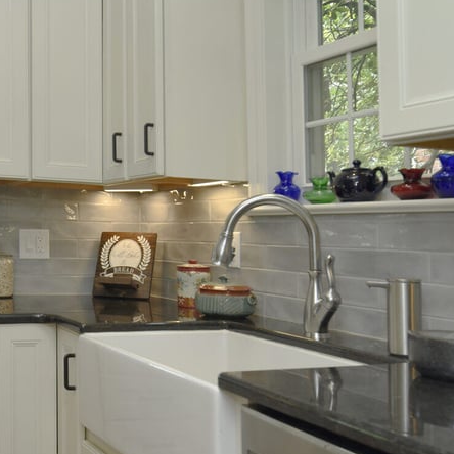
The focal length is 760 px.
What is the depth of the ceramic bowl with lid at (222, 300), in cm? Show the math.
Edge pixels: (195, 298), (256, 304)
Actual size: about 19.6 cm
Apparent size = sqrt((256 - 195)^2 + (304 - 298)^2) = 61 px
Depth = focal length * actual size / apparent size = 760 * 19.6 / 61 = 244.2 cm
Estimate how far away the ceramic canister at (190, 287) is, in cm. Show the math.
Edge pixels: (192, 259), (192, 310)
Actual size: about 17.9 cm
Apparent size = 310 - 259 = 51 px
Depth = focal length * actual size / apparent size = 760 * 17.9 / 51 = 266.7 cm
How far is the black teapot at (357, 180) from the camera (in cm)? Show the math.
Edge pixels: (329, 180), (388, 180)
Actual size: about 17.0 cm
Apparent size = 388 - 329 = 59 px
Depth = focal length * actual size / apparent size = 760 * 17.0 / 59 = 219.0 cm
